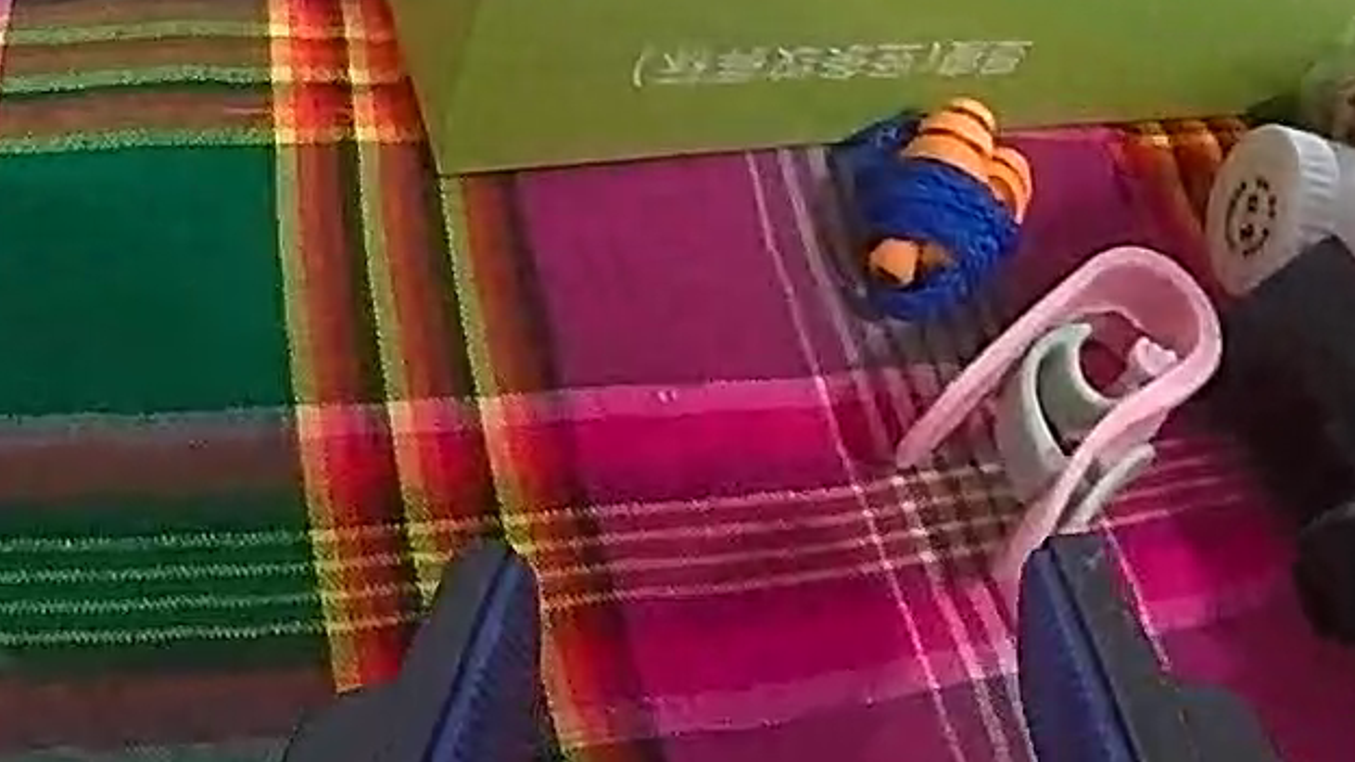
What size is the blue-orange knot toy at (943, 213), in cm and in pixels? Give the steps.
True size: about 2.5 cm
Edge pixels: (916, 115), (966, 297)
Size in the image = sqrt((966 - 916)^2 + (297 - 115)^2) = 189 px
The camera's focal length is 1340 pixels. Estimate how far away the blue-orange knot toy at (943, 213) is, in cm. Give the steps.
Distance from the camera = focal length * true size / size in the image = 1340 * 2.5 / 189 = 17.7 cm
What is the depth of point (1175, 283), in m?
0.171
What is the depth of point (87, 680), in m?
0.111
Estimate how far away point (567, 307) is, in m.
0.157
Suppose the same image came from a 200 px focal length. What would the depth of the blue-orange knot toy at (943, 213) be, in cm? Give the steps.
Distance from the camera = focal length * true size / size in the image = 200 * 2.5 / 189 = 2.6 cm
